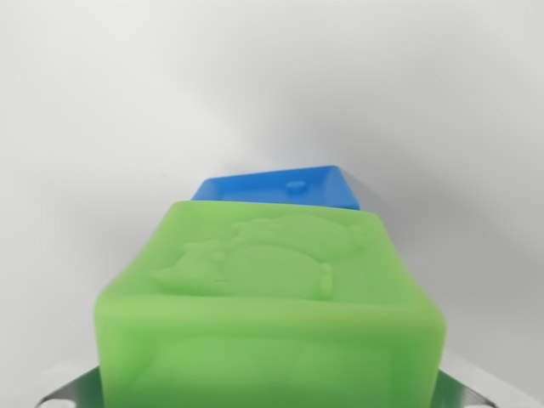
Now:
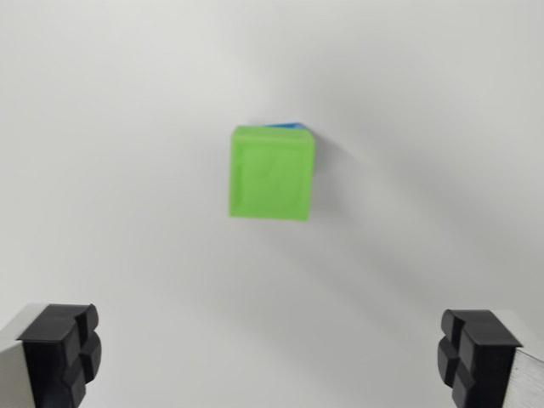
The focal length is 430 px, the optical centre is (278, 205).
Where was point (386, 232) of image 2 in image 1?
[509, 384]
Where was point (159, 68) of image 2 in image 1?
[20, 49]
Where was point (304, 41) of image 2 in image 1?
out of view
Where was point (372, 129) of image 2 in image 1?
[497, 182]
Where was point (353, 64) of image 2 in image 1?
[463, 36]
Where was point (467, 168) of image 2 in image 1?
out of view
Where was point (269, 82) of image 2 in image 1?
[271, 80]
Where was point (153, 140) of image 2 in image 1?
[20, 206]
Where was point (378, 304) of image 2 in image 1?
out of view
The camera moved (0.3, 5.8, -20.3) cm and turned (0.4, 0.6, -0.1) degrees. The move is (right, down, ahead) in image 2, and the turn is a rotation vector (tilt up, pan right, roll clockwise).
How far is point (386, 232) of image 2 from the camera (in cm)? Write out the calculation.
Same point in image 1: (509, 384)
Lens distortion: small
With the camera's turn undone = (509, 384) rotated by (-0.4, -0.6, 0.1) degrees = (504, 387)
Parallax in y = 387 − 232 = 155 px
Pixels from centre = 387 − 205 = 182 px
Depth = (focal length × move down − pixels from centre × move ahead) / parallax = (430 × 5.8 − 182 × (-20.3)) / 155 = (2494 − (-3694.6)) / 155 = 6188.6 / 155 = 39.9 cm
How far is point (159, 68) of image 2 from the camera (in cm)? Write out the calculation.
Same point in image 1: (20, 49)
Lens distortion: small
With the camera's turn undone = (20, 49) rotated by (-0.4, -0.6, 0.1) degrees = (15, 51)
Parallax in x = 15 − 159 = -144 px
Pixels from centre = 15 − 278 = -263 px
Depth = (focal length × move right − pixels from centre × move ahead) / parallax = (430 × 0.3 − (-263) × (-20.3)) / (-144) = (129 − 5338.9) / (-144) = -5209.9 / (-144) = 36.2 cm
